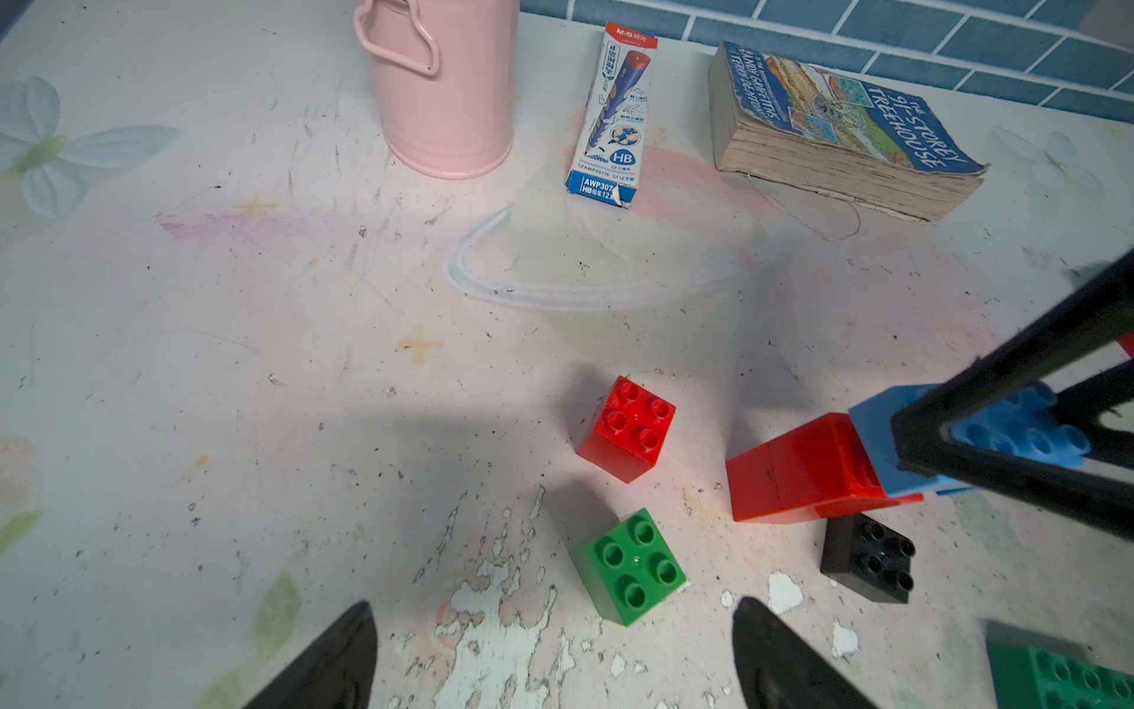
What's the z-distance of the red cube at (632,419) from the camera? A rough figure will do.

About 19cm from the camera.

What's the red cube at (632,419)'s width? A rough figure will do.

Something like 3cm.

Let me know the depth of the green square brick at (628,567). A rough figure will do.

I'd estimate 16cm.

